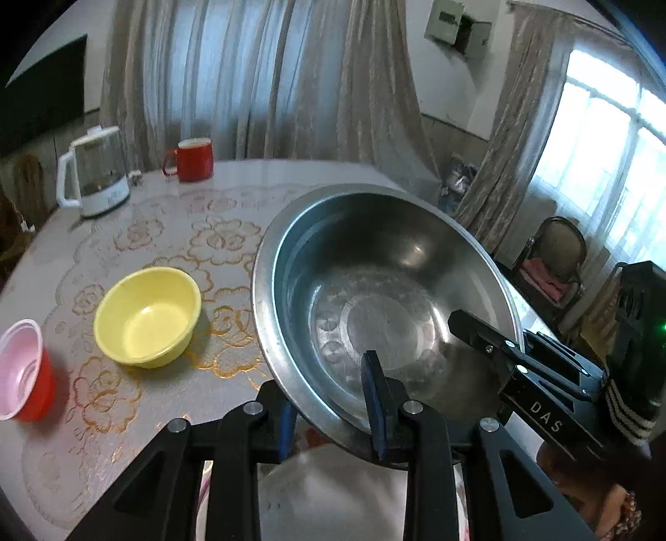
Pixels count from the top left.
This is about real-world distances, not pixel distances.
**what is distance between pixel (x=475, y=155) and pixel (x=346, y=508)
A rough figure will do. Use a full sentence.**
The straight-line distance between pixel (x=475, y=155) and pixel (x=346, y=508) is 2.9 m.

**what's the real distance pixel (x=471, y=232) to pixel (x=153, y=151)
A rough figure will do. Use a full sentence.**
The actual distance between pixel (x=471, y=232) and pixel (x=153, y=151) is close to 2.7 m.

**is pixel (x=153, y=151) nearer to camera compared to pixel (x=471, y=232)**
yes

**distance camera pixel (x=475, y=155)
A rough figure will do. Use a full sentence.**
Measured from the camera, pixel (x=475, y=155) is 2.1 m away.

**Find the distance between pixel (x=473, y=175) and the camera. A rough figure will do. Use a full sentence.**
The camera sees pixel (x=473, y=175) at a depth of 2.0 m.

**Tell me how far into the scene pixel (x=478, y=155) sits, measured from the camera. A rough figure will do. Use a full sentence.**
The distance between the lens and pixel (x=478, y=155) is 2.1 m.

